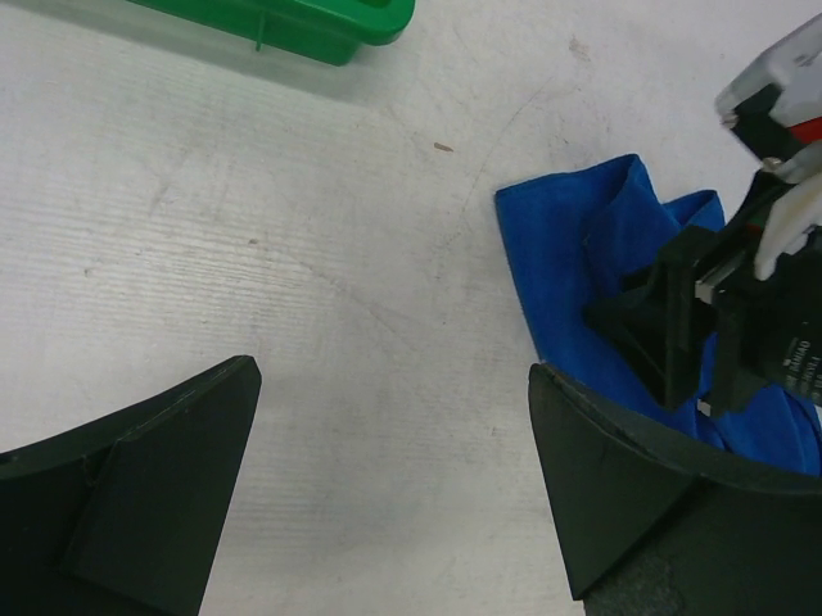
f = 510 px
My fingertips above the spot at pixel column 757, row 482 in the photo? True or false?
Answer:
true
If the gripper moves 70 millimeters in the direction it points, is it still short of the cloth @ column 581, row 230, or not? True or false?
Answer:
true
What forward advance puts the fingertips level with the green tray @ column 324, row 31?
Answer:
161 millimeters
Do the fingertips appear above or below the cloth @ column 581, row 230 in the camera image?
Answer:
below
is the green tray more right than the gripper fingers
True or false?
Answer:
false
